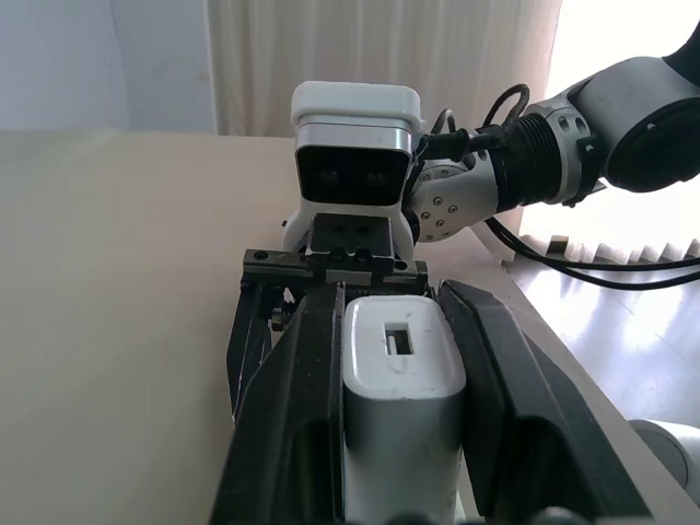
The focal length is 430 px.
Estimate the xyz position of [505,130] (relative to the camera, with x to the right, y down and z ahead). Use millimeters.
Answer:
(96, -83, 265)

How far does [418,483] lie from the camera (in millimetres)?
76

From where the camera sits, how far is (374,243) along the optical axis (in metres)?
0.19

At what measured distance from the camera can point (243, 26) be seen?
4.438 feet

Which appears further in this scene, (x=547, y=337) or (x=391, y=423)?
(x=547, y=337)

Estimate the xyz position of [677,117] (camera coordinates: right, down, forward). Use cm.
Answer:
(17.9, -8.1, 23.2)

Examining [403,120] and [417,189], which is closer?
[403,120]

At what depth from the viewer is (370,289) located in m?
0.19

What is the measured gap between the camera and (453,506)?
0.08 m

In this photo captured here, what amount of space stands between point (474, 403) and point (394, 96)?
0.12 metres

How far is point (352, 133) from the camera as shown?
0.511ft

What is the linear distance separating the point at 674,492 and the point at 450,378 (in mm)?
152

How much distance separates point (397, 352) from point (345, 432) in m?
0.02

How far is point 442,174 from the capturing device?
0.26m

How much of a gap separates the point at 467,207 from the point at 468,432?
21.9 centimetres

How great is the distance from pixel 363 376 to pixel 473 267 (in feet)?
0.87

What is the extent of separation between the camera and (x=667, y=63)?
25.0 cm

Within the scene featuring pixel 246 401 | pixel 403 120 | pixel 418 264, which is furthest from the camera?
pixel 418 264

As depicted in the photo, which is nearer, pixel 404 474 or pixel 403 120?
pixel 404 474

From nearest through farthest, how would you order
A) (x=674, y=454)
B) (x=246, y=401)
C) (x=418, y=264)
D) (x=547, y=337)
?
1. (x=246, y=401)
2. (x=418, y=264)
3. (x=547, y=337)
4. (x=674, y=454)

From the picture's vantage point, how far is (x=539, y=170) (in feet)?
0.87

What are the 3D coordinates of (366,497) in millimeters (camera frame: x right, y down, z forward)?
(3, 42, 78)

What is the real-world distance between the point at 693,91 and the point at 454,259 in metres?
0.17
